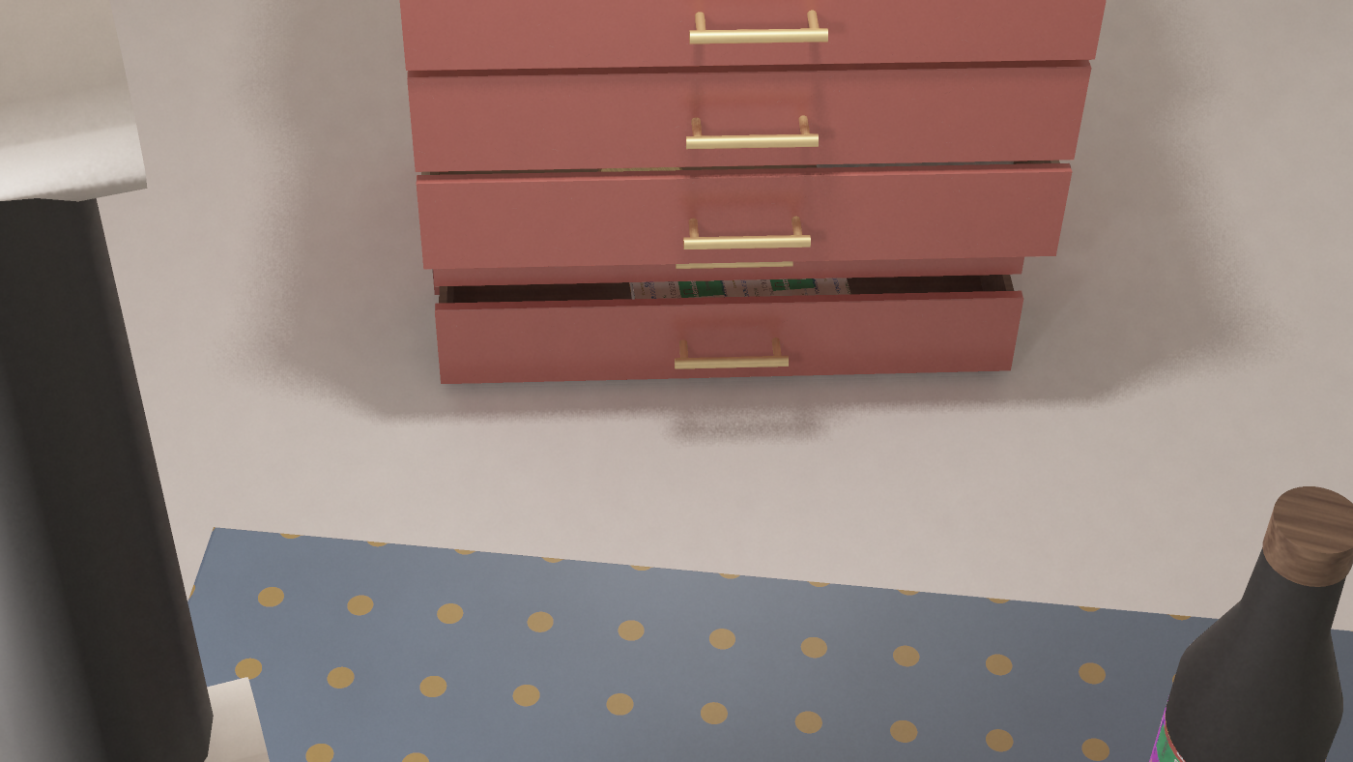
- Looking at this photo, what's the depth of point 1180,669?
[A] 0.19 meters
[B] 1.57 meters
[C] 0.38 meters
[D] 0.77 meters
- D
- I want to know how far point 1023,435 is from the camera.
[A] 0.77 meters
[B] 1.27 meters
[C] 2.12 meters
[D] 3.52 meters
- C
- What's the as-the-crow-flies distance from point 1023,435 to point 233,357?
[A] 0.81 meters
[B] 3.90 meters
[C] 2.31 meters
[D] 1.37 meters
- A
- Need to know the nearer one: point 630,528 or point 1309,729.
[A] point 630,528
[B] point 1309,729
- B
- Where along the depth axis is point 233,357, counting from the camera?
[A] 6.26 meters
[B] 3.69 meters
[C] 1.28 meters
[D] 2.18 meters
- D
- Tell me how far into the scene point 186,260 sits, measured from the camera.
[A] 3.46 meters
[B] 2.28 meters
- B
